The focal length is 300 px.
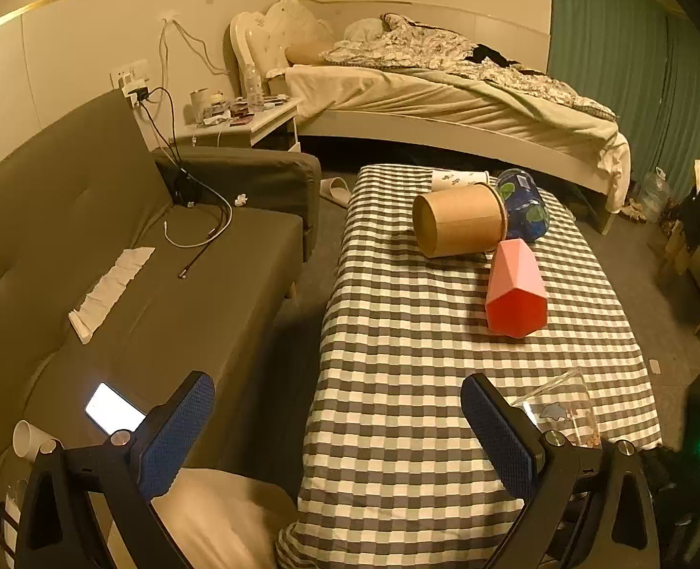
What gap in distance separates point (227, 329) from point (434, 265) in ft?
1.287

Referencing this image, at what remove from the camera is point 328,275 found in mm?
1035

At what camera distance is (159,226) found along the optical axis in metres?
0.743

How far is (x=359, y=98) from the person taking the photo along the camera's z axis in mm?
1215

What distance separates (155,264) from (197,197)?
0.289m

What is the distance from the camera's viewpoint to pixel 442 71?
1101mm

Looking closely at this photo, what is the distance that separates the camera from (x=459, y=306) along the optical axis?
0.297 metres

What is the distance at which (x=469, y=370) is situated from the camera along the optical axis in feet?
0.815

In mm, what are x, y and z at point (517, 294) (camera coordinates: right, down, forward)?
(149, 8, 237)

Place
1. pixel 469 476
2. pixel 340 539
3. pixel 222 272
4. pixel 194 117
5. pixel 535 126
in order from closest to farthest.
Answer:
pixel 340 539 → pixel 469 476 → pixel 222 272 → pixel 194 117 → pixel 535 126

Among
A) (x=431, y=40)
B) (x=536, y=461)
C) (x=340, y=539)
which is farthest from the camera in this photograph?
(x=431, y=40)

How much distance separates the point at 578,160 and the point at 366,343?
61.52 inches

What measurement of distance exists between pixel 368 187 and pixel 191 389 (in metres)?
0.420

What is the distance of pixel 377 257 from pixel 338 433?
0.203 metres

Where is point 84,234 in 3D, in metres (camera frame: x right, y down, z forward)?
(-0.678, -0.132, 0.534)

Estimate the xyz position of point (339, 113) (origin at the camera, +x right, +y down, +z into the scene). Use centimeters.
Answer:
(-4.3, -81.9, 127.1)

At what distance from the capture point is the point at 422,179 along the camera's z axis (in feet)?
1.584

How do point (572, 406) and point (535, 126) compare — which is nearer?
point (572, 406)

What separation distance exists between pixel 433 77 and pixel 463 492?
58.27 inches

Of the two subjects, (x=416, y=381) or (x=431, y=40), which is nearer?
(x=416, y=381)

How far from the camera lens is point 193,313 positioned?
54.2 centimetres

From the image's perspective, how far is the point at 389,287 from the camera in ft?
1.027

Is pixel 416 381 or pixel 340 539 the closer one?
pixel 340 539
